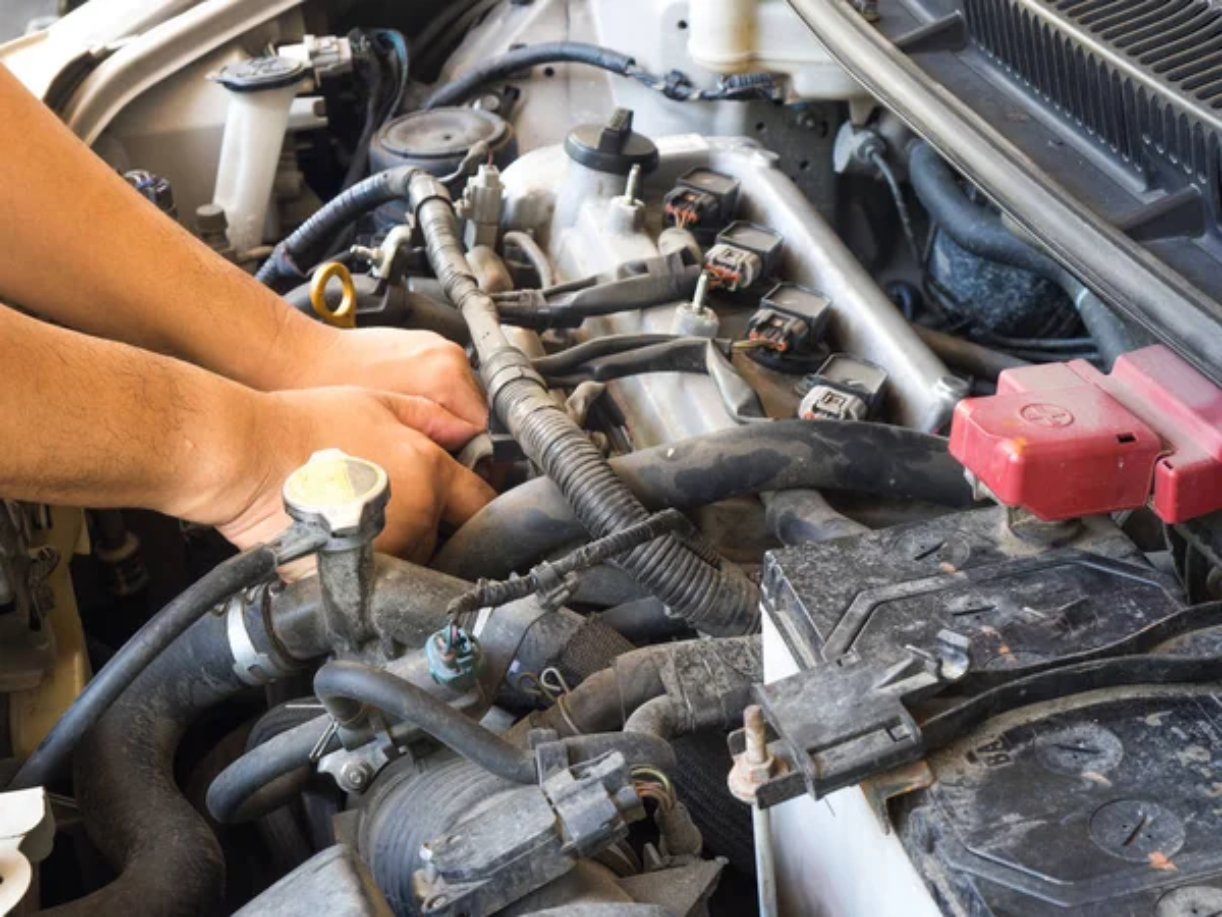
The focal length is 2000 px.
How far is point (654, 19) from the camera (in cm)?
147.4
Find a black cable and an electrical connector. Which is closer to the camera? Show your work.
Black cable: pixel (603, 62), depth ≈ 152.1 cm
Electrical connector: pixel (844, 390), depth ≈ 113.5 cm
Compare the depths: 113.5 < 152.1
Answer: electrical connector
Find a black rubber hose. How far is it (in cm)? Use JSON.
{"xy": [715, 481], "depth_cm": 105.1}
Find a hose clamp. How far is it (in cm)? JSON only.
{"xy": [245, 644], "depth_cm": 98.0}
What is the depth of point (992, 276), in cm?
133.2
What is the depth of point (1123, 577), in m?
0.862
